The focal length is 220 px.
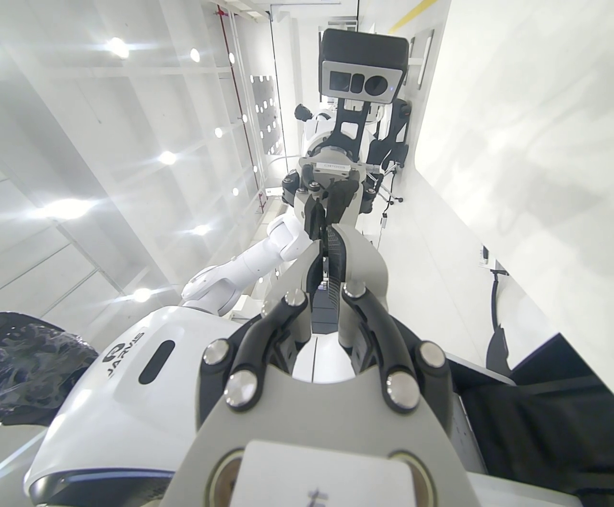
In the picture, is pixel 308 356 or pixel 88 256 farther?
pixel 88 256

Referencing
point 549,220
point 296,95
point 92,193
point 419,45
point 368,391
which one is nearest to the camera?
point 368,391

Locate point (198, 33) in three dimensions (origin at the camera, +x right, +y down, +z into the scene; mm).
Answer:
(-3051, -4886, 5149)

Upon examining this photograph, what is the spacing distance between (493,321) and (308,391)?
155.2cm

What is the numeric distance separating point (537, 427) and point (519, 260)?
0.476 metres

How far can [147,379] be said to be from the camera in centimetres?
34.5

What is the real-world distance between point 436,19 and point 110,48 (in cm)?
512.4

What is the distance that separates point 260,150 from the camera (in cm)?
736.2

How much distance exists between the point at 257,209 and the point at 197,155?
2750 mm

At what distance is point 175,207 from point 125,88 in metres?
2.316

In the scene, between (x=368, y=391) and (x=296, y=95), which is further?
(x=296, y=95)

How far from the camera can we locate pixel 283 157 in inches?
292.14

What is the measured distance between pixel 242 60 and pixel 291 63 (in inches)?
59.45

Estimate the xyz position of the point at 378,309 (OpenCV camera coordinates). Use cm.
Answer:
(2.0, 2.8, 8.1)

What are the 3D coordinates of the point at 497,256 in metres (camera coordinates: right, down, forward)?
(0.239, 0.027, 0.297)

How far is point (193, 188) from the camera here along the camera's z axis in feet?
17.452

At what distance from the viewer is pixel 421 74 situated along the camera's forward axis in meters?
2.281

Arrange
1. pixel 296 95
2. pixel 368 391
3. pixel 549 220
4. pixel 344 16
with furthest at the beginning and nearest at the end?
pixel 296 95 → pixel 344 16 → pixel 549 220 → pixel 368 391

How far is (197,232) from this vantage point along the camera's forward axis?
18.403ft

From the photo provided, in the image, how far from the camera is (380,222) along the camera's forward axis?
396.1 cm

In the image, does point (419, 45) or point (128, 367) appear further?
point (419, 45)

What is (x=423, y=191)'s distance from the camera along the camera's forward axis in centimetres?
225.8

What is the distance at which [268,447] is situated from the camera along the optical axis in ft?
0.162
